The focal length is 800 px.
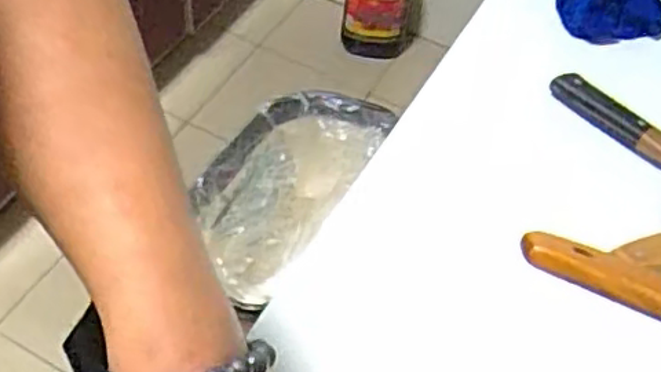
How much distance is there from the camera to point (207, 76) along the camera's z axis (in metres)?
1.96

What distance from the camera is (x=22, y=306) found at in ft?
4.87

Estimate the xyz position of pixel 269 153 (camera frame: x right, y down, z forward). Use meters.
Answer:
(-0.062, -0.032, 0.789)

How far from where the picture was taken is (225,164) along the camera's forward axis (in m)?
0.74

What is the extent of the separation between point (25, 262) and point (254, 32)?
0.79 metres

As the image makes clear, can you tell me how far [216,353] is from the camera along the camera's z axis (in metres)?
0.28

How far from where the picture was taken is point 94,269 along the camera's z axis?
0.938 feet

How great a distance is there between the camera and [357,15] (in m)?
1.83

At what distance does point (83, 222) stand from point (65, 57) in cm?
6.3

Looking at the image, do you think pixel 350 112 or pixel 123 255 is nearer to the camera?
pixel 123 255

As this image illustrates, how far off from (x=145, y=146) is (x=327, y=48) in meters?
1.63

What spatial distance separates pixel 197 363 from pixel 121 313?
0.03 m

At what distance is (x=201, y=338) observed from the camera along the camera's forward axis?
0.918 feet

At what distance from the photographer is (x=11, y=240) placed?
152.9 centimetres

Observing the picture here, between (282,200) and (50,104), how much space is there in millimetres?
552

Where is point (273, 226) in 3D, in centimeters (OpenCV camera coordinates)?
(-6.3, 4.4, 85.1)

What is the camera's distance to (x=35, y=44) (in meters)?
0.29

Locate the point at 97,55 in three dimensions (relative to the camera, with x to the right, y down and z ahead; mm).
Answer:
(-90, -50, 302)

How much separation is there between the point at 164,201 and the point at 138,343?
0.05 meters

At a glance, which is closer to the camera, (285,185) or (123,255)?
(123,255)
